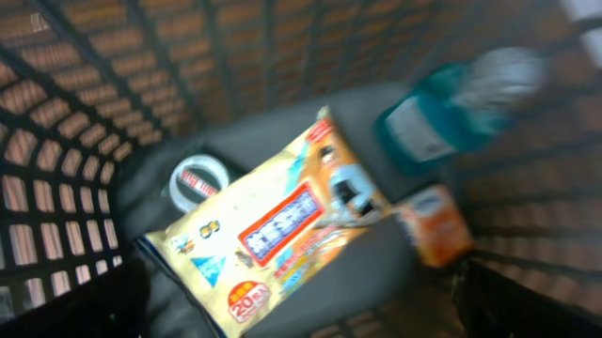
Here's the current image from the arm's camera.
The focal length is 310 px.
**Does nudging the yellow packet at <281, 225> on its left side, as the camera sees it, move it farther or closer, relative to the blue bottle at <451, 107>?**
Closer.

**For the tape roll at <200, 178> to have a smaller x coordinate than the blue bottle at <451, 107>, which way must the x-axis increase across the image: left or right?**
Right.

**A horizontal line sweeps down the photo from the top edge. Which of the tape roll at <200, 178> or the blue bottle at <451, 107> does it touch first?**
The blue bottle.

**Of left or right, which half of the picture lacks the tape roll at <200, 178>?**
Right.

